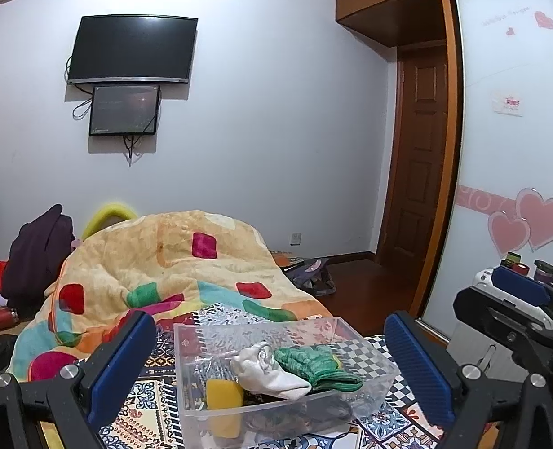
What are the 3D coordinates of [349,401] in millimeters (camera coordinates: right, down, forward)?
(83, 197, 256)

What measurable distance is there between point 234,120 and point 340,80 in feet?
3.062

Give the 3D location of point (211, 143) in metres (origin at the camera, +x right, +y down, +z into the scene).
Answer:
(-0.397, -0.501, 1.627)

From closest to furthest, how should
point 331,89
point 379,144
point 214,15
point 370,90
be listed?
1. point 214,15
2. point 331,89
3. point 370,90
4. point 379,144

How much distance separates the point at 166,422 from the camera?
241 millimetres

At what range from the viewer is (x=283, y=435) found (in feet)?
0.783

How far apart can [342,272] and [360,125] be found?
1.223 metres

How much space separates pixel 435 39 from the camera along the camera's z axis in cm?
159.8

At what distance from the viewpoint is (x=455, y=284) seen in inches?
46.15

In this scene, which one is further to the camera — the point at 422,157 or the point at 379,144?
the point at 379,144

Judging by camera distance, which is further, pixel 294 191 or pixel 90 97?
pixel 294 191

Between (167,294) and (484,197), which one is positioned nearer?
(167,294)

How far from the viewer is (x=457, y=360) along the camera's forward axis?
28.94 inches

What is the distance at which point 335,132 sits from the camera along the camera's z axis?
6.626ft

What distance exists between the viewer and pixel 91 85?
3.843 feet

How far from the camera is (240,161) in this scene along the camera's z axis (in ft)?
5.718

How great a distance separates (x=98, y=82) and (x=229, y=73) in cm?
80.4

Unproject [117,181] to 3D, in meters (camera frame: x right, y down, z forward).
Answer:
(-0.932, -0.260, 1.414)

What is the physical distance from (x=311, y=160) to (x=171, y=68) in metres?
1.167

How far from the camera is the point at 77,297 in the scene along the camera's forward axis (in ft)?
1.910

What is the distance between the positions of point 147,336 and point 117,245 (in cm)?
80.8

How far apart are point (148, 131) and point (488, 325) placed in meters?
1.606

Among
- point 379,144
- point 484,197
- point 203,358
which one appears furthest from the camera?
point 379,144
